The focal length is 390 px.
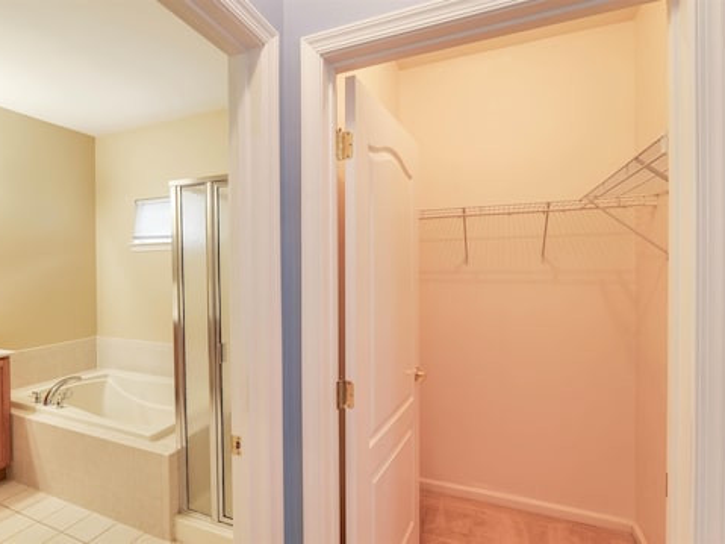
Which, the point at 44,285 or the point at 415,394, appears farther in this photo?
the point at 44,285

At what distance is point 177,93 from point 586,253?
2825mm

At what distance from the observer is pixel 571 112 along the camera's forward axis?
231cm

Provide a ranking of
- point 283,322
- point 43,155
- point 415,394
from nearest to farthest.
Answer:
point 283,322 < point 415,394 < point 43,155

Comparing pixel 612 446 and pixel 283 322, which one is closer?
pixel 283 322

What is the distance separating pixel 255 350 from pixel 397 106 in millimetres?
2046

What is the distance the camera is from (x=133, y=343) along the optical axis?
3183 mm

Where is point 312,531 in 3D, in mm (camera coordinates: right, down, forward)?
(-142, 707, 1043)

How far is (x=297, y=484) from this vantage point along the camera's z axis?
1.08 meters

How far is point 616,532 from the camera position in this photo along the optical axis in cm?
227

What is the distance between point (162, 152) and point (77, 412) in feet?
6.89

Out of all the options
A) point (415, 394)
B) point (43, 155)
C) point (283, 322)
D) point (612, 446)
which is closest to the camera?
point (283, 322)

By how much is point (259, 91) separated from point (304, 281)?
516 mm

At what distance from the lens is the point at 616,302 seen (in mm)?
2269

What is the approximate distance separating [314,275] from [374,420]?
0.58m

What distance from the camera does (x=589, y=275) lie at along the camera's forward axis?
2308 millimetres

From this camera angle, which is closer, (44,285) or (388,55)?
(388,55)

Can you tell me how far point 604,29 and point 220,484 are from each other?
3.19 m

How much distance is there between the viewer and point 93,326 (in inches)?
129

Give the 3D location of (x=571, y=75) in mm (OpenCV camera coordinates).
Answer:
(1141, -1097, 2304)

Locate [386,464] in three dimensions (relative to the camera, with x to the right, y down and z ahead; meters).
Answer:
(0.08, 0.70, 1.43)

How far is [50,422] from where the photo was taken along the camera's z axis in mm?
2248

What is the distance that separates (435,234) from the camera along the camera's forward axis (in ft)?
8.37
